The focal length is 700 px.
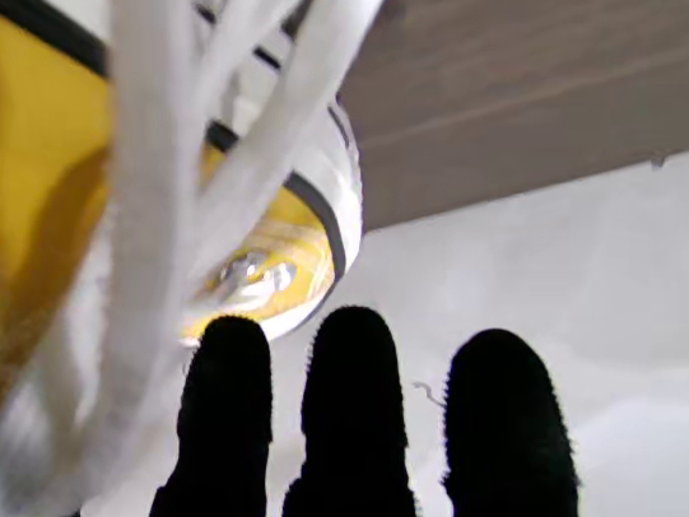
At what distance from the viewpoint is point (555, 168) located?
285mm

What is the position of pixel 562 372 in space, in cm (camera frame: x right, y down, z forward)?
(8.4, 4.6, 31.1)

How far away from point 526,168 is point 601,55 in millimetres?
99

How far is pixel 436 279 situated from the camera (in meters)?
0.319

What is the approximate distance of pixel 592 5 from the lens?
153 millimetres

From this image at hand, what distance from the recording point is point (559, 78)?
189 mm

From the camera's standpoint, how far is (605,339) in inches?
12.24

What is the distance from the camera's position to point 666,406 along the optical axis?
30.5 cm

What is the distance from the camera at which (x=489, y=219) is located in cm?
32.1

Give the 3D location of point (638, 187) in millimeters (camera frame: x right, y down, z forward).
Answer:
(115, -29, 316)

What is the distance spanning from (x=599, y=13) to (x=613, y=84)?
1.91 inches

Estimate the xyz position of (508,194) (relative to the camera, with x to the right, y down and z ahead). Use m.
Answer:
(0.066, -0.027, 0.315)

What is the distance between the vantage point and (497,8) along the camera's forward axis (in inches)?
5.71

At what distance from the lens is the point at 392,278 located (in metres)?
0.320
